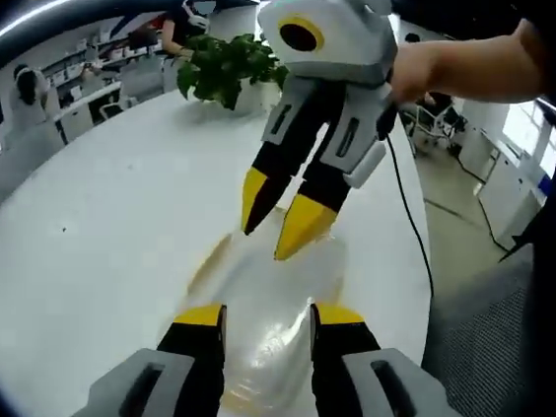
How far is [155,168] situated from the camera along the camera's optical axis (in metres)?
0.377

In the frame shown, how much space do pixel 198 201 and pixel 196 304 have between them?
167 millimetres

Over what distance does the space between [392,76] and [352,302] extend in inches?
9.03

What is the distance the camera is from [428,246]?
281 mm

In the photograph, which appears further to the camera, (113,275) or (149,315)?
(113,275)

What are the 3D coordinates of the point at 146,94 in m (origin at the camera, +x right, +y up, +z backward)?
(-1.329, 1.152, -1.566)

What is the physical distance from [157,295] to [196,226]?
11.4cm

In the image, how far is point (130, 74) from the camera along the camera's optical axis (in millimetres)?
1457

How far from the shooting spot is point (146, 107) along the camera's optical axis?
715 millimetres

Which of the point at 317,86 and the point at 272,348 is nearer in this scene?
the point at 317,86

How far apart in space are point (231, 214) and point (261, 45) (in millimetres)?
497

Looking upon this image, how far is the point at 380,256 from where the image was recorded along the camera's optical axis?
0.265 meters

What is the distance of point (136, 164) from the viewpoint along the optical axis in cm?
38.7

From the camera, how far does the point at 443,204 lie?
5.559 feet

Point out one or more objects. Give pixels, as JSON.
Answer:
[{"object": "white desk", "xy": [97, 234]}, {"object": "clear plastic food container", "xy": [268, 308]}]

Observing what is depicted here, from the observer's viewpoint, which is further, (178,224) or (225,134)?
(225,134)

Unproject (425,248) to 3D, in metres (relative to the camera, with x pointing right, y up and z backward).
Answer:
(0.243, -0.067, -0.277)

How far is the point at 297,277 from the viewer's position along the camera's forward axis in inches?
9.36
